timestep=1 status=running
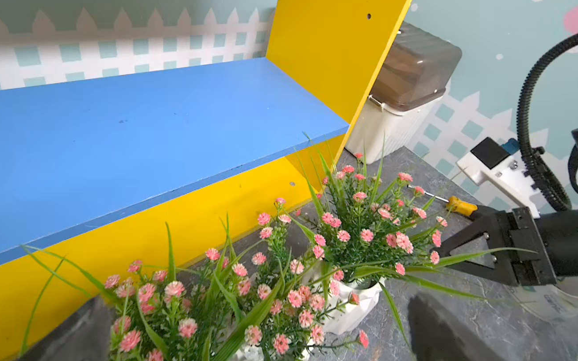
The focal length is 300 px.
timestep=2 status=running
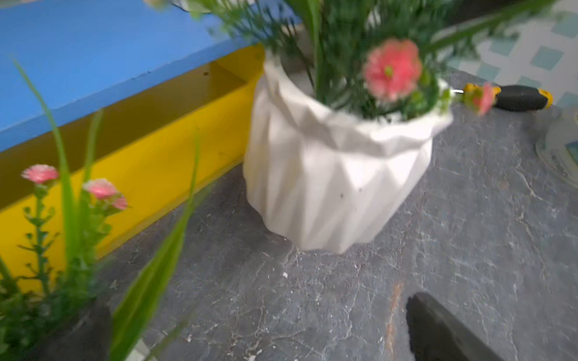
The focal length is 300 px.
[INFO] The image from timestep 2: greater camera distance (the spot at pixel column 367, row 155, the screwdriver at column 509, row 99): The screwdriver at column 509, row 99
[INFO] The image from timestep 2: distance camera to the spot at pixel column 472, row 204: 33 cm
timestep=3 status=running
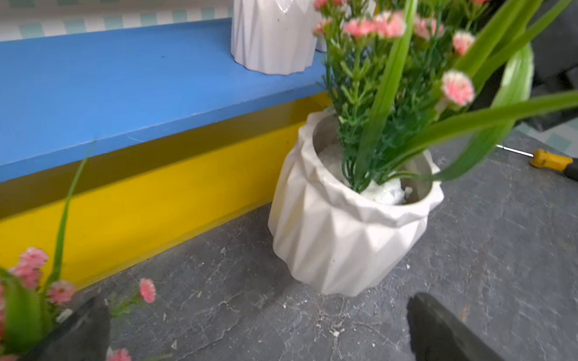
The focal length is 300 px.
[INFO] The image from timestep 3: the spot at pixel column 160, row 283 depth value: 27 cm
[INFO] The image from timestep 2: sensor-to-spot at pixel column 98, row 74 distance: 18 cm
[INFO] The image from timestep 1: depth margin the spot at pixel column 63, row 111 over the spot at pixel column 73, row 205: 6 cm
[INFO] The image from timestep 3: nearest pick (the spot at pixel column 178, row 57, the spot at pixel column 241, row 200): The spot at pixel column 178, row 57
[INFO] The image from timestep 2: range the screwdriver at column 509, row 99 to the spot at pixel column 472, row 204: 20 cm
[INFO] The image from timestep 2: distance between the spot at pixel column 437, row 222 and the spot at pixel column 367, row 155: 23 cm
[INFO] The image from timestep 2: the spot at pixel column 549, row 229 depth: 32 cm
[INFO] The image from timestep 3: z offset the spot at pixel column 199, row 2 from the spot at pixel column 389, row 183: 36 cm
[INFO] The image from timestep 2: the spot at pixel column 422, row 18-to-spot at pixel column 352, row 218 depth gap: 4 cm
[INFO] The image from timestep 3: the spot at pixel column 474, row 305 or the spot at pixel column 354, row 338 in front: The spot at pixel column 354, row 338
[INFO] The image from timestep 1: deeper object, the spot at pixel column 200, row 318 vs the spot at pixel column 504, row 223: The spot at pixel column 504, row 223
